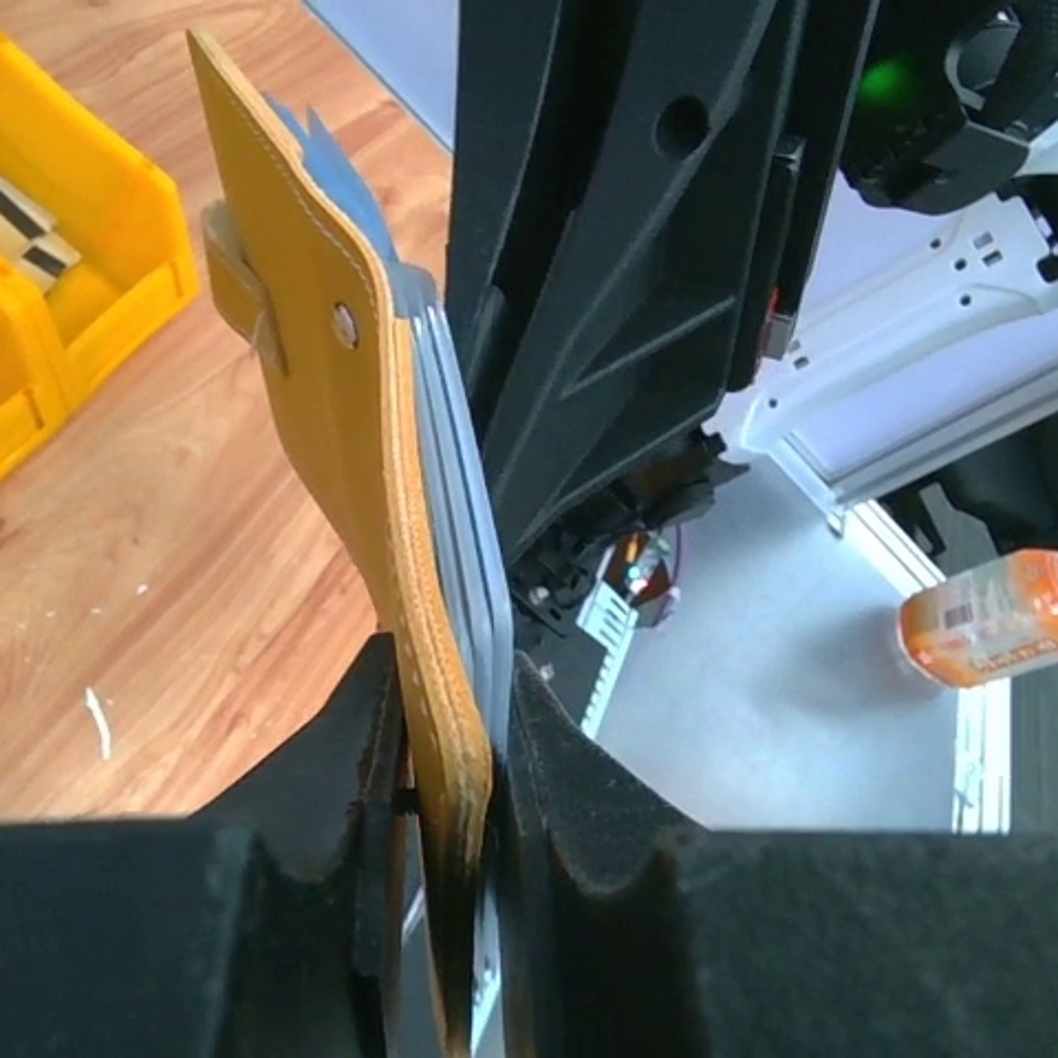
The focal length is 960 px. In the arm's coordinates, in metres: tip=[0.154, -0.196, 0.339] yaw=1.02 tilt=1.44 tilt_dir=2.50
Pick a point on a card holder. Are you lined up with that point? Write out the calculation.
Card holder: at (336, 439)
Going straight down, the gripper lands at: (14, 922)
Offset right in the picture ≈ -0.029 m, after correcting for the viewing angle (in raw pixels, the point is right of the landing spot)
Offset up in the picture ≈ 0.023 m
Picture right, in the arm's axes = (cos(yaw), sin(yaw)) = (cos(1.02), sin(1.02)) = (0.523, 0.852)
Picture up, in the arm's axes = (-sin(yaw), cos(yaw)) = (-0.852, 0.523)
Move = offset right * picture right + offset up * picture up = -0.029 * (0.523, 0.852) + 0.023 * (-0.852, 0.523) = (-0.035, -0.013) m
New position = tip + move = (0.154, -0.196) + (-0.035, -0.013) = (0.119, -0.209) m
Length of the move = sqrt((-0.035)^2 + (-0.013)^2) = 0.037 m
Lined up (within 0.02 m)? 0.037 >= 0.02, so no
